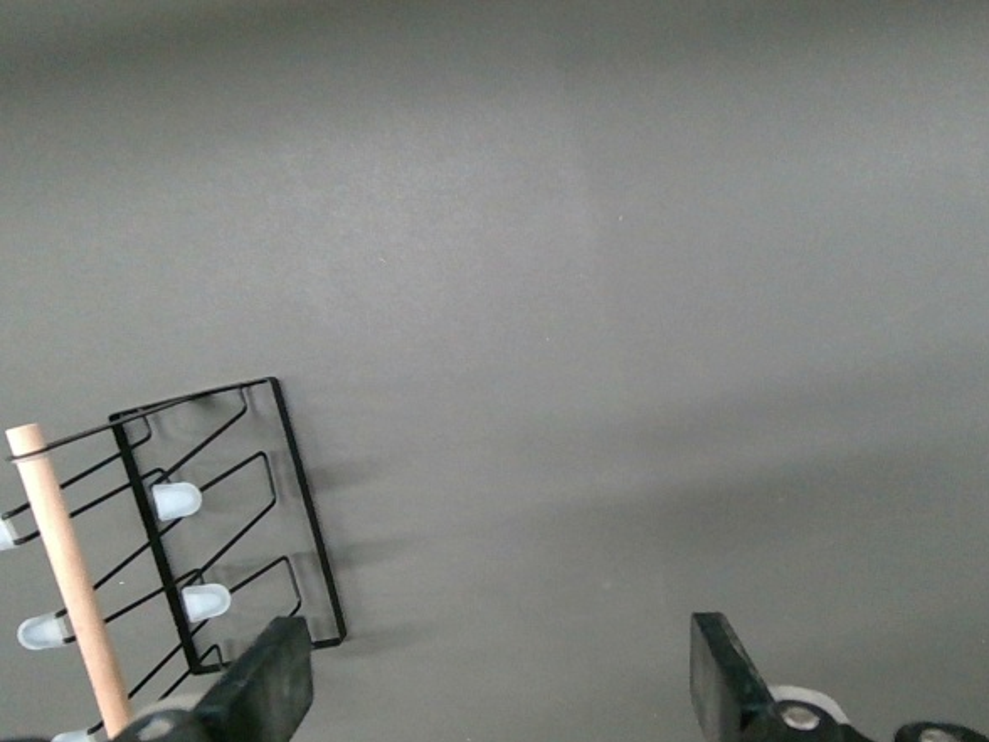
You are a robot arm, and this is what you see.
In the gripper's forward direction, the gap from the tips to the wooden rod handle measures 6.4 inches.
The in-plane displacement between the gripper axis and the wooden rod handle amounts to 9.9 inches left and 1.4 inches up.
